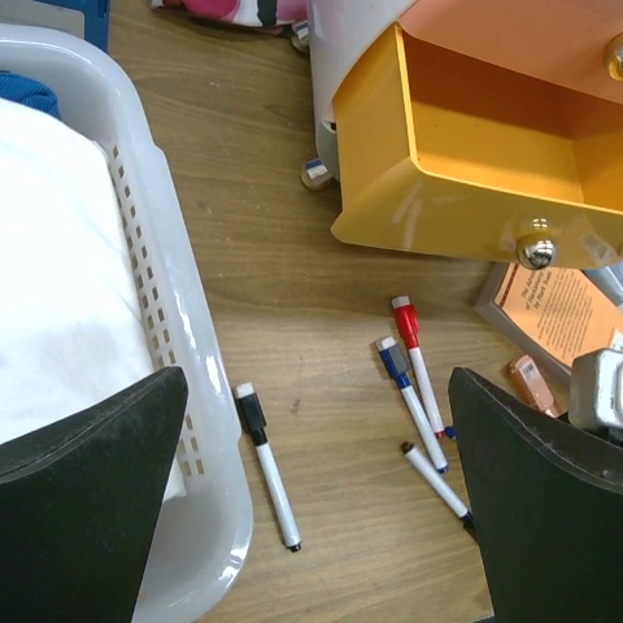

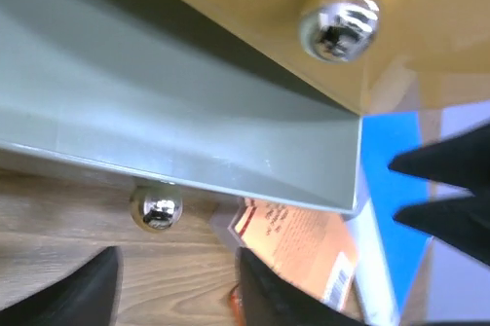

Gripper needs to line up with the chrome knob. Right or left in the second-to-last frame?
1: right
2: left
1
